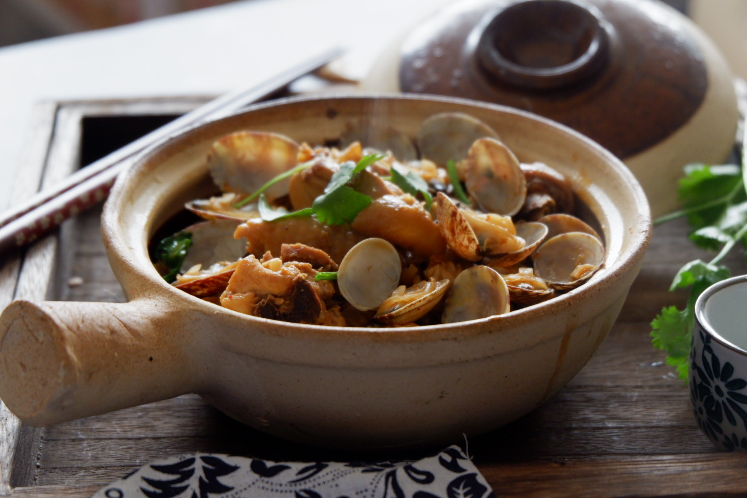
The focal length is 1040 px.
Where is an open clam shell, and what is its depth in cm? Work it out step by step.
Pixel: (252, 162)
Endpoints: (207, 165), (297, 159)
Span in pixels = sqrt((297 - 207)^2 + (165 - 159)^2) = 90 px
Real span ≈ 3.5 cm
Depth = focal length * real span / span in pixels = 1040 * 3.5 / 90 = 40.4 cm
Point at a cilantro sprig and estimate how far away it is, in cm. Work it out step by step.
Pixel: (326, 203)
Endpoints: (234, 206), (385, 155)
Span in pixels = sqrt((385 - 234)^2 + (206 - 155)^2) = 159 px
Real span ≈ 5.4 cm
Depth = focal length * real span / span in pixels = 1040 * 5.4 / 159 = 35.3 cm
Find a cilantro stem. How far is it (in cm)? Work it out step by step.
Pixel: (701, 205)
Endpoints: (653, 224), (743, 187)
Span in pixels = sqrt((743 - 653)^2 + (224 - 187)^2) = 97 px
Real span ≈ 4.2 cm
Depth = focal length * real span / span in pixels = 1040 * 4.2 / 97 = 45.0 cm
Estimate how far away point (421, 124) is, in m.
0.434
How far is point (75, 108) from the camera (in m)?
0.534
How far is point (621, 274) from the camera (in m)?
0.325
